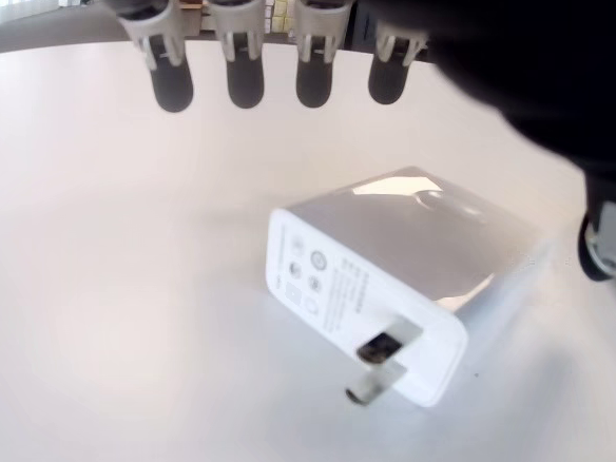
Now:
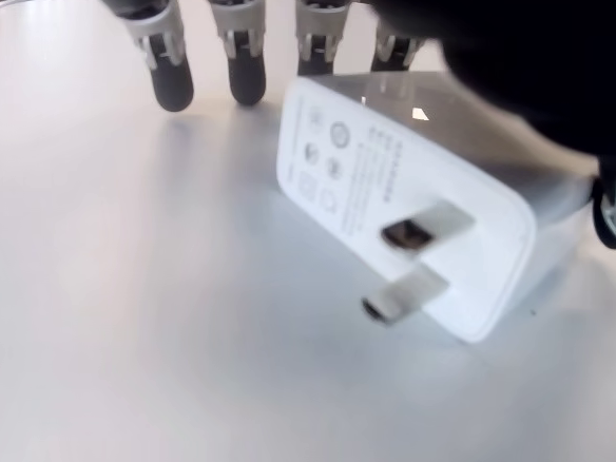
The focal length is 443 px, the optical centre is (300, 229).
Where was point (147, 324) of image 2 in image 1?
[187, 417]
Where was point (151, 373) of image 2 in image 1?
[199, 454]
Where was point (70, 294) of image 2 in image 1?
[120, 397]
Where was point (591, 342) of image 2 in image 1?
[527, 392]
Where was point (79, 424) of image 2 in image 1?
out of view
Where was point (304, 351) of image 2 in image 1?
[306, 426]
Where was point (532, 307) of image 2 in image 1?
[476, 371]
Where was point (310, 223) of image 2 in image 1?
[297, 320]
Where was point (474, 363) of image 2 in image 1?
[430, 421]
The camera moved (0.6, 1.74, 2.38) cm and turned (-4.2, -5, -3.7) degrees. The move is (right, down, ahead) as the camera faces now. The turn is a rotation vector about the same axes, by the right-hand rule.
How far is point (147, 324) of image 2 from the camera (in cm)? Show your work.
Same point in image 1: (187, 417)
Lens distortion: too large to triangulate
Depth by eye ~ 6.7 cm
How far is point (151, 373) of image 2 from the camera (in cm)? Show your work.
Same point in image 1: (199, 454)
Lens distortion: too large to triangulate
Depth by eye ~ 6.0 cm
